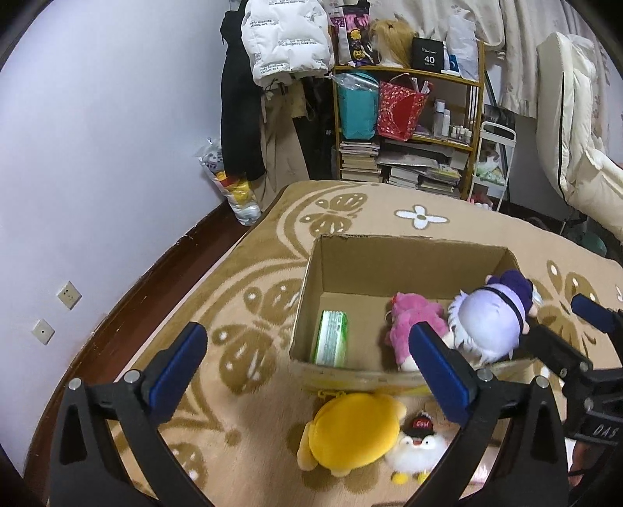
Between the yellow plush near [351, 433] and the spot at [263, 407], how far is it? Roughly is fine. Write numbers in words.
One hundred eight millimetres.
Say the depth of the tan patterned rug near [389, 218]. Roughly is fine. Write numbers in words.
Four hundred sixty-six millimetres.
distance camera the yellow plush near [351, 433]
Roughly is fine. Write numbers in words.
One hundred seventy-one millimetres.
Which is the closer of the two, the black cap near [419, 429] or the spot at [226, 295]?
The black cap near [419, 429].
What's the depth to the spot at [299, 236]? Roughly is fine. Write numbers in words.
Four hundred sixty-five millimetres.
Say how far the spot at [277, 152] is from the green pack near [331, 337]. Roughly is fine. Write numbers in words.
One thousand forty-nine millimetres.
Is the open cardboard box near [409, 254] or is the cluttered shelf near [409, 129] the farther one from the camera?
The cluttered shelf.
closer one? the spot at [304, 385] / the spot at [189, 319]
The spot at [304, 385].
